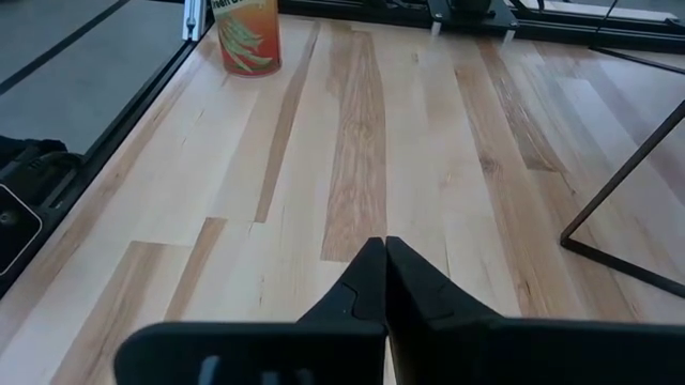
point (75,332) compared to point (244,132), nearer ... point (75,332)
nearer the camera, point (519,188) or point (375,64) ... point (519,188)
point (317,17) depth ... 515 mm
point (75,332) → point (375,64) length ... 387 mm
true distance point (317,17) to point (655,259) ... 489 mm
